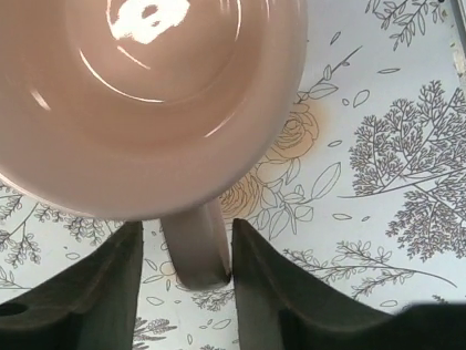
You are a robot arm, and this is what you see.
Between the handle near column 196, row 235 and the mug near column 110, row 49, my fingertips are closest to the handle.
